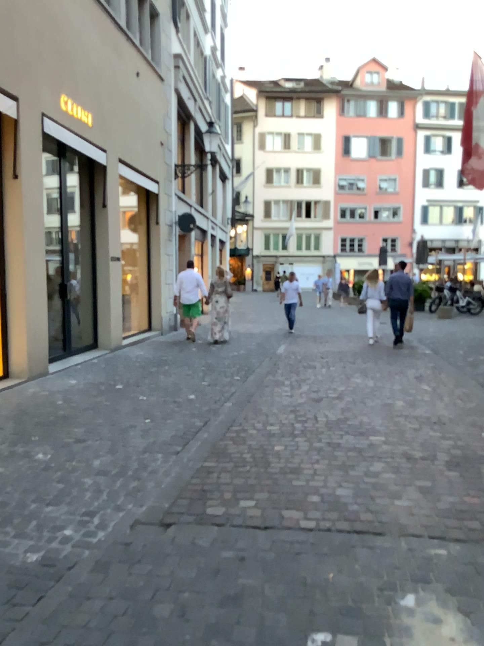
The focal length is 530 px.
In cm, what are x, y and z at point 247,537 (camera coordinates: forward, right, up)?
(273, 3, -113)

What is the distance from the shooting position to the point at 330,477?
355 centimetres

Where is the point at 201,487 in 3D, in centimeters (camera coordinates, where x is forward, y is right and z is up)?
(343, -25, -110)

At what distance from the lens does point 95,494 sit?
333cm

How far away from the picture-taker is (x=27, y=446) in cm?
412

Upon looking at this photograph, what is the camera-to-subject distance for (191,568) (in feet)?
8.03

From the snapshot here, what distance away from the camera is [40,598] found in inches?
88.0

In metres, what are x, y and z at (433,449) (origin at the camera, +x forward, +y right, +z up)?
(4.07, 1.47, -1.02)

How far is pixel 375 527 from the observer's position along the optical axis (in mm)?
2828

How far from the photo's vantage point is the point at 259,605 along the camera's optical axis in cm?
216

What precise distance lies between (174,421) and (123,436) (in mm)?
560

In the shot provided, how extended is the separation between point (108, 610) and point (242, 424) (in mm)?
2706

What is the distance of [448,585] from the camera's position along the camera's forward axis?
2.27m

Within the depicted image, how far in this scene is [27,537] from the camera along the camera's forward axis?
9.03 ft

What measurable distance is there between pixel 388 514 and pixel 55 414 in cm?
321
